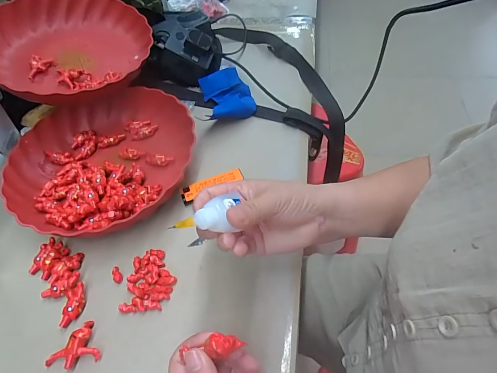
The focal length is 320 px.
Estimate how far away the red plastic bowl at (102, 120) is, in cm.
43.3
